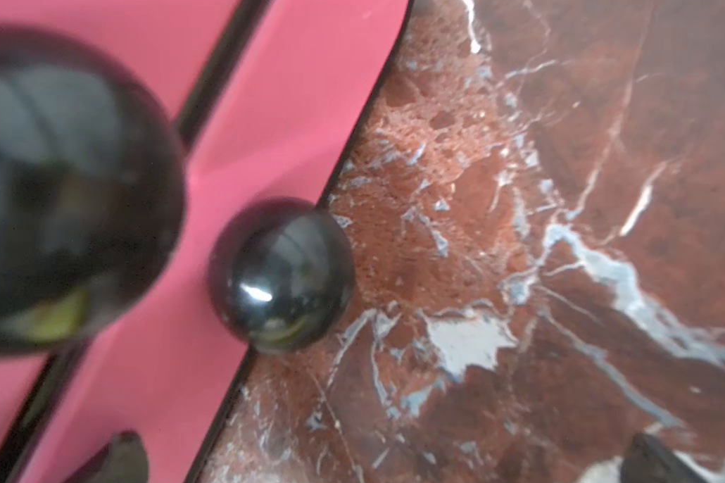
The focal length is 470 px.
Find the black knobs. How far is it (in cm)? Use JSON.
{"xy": [283, 273], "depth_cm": 9.3}
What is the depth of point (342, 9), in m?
0.11
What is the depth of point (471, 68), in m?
0.14
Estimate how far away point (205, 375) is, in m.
0.11
